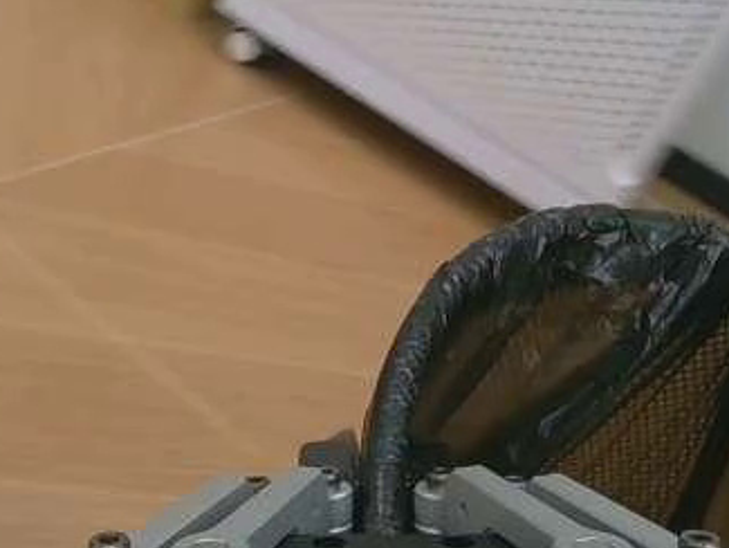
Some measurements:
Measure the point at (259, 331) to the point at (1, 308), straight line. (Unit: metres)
0.202
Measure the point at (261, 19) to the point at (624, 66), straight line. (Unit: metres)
0.449
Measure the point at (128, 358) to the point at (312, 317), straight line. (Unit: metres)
0.182
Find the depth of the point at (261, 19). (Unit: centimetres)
109.5
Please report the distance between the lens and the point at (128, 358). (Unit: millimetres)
641
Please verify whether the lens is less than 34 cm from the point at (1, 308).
no
